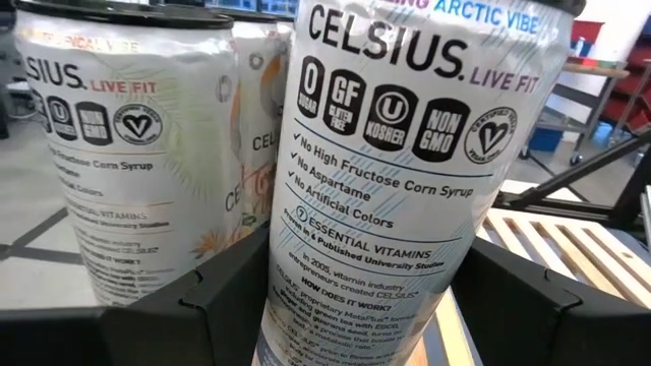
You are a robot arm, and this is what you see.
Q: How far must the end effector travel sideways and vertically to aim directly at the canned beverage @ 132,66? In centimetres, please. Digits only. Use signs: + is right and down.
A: [-5.8, -5.6]
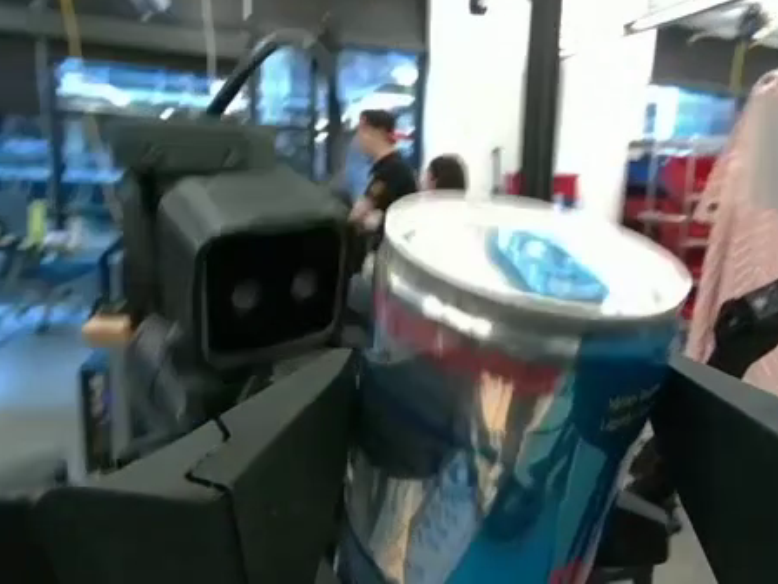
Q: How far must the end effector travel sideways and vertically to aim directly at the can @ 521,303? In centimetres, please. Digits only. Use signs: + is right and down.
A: [0.1, -2.4]
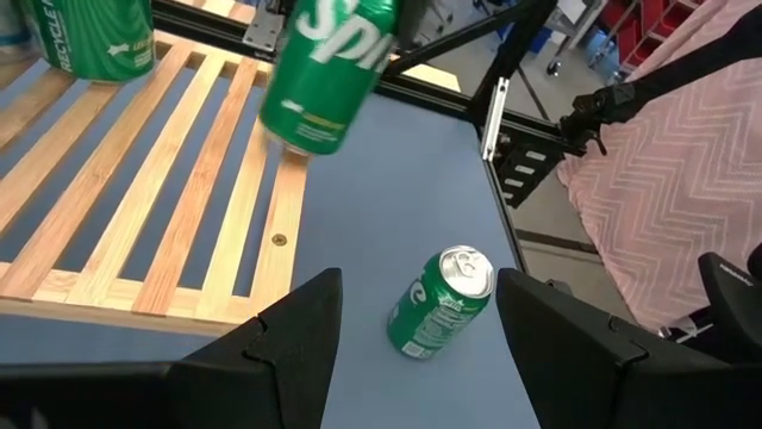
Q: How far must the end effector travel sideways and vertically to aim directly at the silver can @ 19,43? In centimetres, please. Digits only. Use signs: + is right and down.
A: [-24.6, -7.7]
